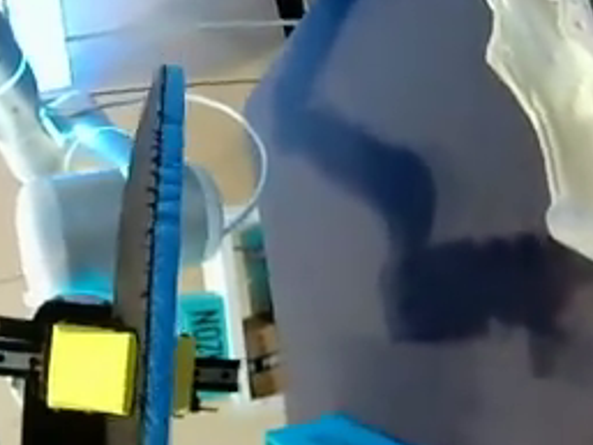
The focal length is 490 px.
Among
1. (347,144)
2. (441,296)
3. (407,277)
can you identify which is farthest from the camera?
(347,144)

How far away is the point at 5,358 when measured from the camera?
177 millimetres

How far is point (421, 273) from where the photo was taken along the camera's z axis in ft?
1.826

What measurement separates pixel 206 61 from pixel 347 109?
176.0 cm

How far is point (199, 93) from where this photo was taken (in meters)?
2.238

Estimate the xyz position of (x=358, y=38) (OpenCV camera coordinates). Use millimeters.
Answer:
(92, -241, 610)

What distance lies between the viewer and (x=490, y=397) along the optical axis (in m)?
0.444

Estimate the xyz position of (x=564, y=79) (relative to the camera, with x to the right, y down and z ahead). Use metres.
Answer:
(0.182, -0.097, 0.280)

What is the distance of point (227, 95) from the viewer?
90.33 inches

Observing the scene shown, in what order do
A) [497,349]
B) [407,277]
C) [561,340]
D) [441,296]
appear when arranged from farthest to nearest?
[407,277]
[441,296]
[497,349]
[561,340]

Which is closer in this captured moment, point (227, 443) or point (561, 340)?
point (561, 340)

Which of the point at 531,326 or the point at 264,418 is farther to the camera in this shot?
the point at 264,418

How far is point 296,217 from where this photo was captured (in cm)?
91.2

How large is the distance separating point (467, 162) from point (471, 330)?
16.6 centimetres

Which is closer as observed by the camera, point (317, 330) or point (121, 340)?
point (121, 340)

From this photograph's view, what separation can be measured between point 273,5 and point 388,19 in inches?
85.12

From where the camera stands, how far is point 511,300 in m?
0.420

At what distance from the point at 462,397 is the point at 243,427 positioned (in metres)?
2.301

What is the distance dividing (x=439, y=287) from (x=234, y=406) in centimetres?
145.4

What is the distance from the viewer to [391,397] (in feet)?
2.067

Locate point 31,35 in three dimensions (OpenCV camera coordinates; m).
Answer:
(-0.999, -0.792, 1.646)

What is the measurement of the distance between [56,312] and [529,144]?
377 millimetres

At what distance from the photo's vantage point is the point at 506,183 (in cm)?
41.7
